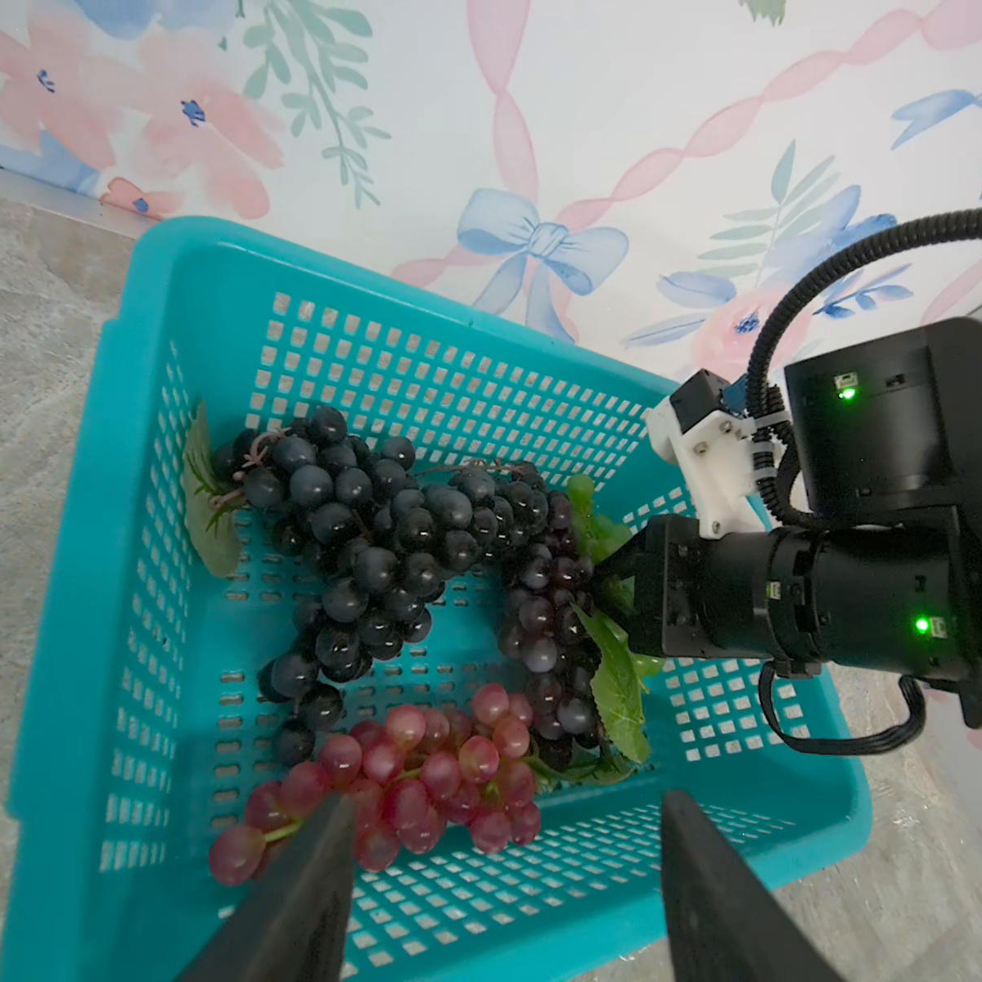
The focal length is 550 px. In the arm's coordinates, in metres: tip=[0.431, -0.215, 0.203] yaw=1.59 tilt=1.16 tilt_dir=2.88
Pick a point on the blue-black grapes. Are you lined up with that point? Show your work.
Blue-black grapes: pixel (367, 543)
Spot straight below the gripper: (275, 870)
Error right in the picture ≈ -0.003 m
Error up in the picture ≈ 0.106 m
Picture right, in the arm's axes = (cos(yaw), sin(yaw)) = (cos(1.59), sin(1.59)) = (-0.019, 1.000)
Picture up, in the arm's axes = (-sin(yaw), cos(yaw)) = (-1.000, -0.019)
Move = error right · picture right + error up · picture up = -0.003 · (-0.019, 1.000) + 0.106 · (-1.000, -0.019) = (-0.106, -0.005) m
New position = tip + move = (0.431, -0.215) + (-0.106, -0.005) = (0.325, -0.220) m
Length of the move = √((-0.106)² + (-0.005)²) = 0.106 m
Lined up (within 0.02 m)? 0.106 ≥ 0.02, so no
